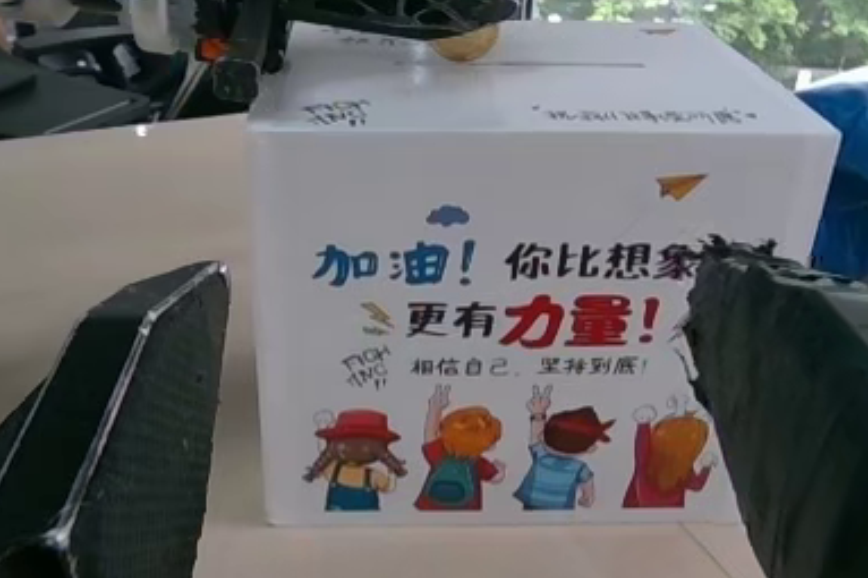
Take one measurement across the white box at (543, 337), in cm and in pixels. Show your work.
Real size ≈ 17.3 cm
Edge pixels: (543, 23), (543, 520)
Size in the image = 520 − 23 = 497 px
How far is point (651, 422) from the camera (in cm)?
26.7
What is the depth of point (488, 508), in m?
0.286
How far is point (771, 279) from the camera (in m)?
0.085
